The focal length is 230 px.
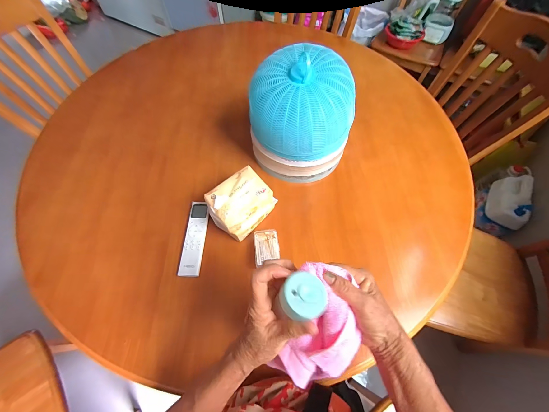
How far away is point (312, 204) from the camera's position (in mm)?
578

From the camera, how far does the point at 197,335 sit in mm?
455

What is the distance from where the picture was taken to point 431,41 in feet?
4.431

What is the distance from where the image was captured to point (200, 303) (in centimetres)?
48.3

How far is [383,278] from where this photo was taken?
50.6 cm

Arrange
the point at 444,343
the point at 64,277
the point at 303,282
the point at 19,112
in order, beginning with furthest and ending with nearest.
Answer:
the point at 444,343 → the point at 19,112 → the point at 64,277 → the point at 303,282

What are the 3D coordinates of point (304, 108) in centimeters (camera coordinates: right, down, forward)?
(5.7, -18.5, 44.7)

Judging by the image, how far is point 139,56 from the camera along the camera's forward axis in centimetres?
81.3

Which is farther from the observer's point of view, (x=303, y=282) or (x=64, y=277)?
(x=64, y=277)

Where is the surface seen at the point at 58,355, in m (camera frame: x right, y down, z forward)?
(-0.762, 0.529, 0.825)

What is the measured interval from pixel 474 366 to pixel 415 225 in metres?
1.054

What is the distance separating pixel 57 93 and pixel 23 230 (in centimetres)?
77.4

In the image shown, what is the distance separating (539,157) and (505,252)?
2.172ft

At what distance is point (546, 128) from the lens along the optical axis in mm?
1145

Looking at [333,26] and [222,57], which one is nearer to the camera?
[222,57]

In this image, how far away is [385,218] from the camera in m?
0.563

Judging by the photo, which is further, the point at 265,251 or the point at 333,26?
the point at 333,26

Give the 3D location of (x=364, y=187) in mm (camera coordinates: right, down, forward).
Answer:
(230, -46, 599)

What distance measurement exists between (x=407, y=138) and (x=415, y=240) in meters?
0.311

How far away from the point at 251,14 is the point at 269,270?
2130 mm

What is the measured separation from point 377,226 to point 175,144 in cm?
57.2

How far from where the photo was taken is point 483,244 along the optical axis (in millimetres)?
885

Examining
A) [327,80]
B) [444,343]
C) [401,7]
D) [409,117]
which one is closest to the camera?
[327,80]
